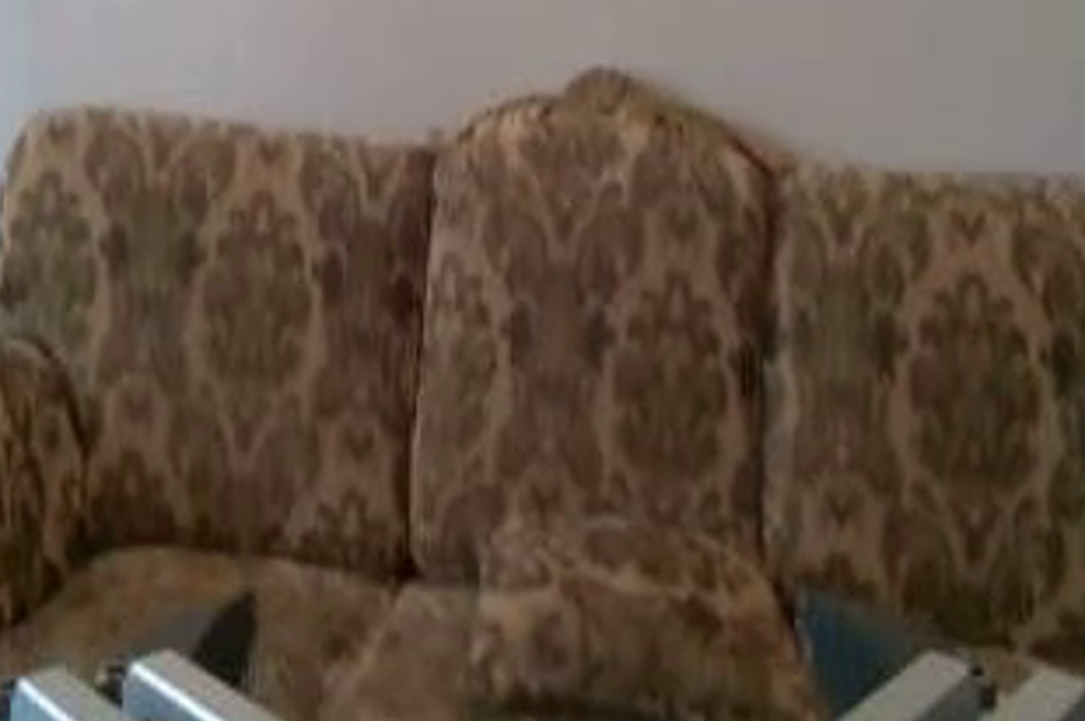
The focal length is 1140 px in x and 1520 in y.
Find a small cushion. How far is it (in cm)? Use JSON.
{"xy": [610, 614], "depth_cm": 136.1}
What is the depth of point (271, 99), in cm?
214.8
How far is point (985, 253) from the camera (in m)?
1.687
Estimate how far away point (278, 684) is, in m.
1.430
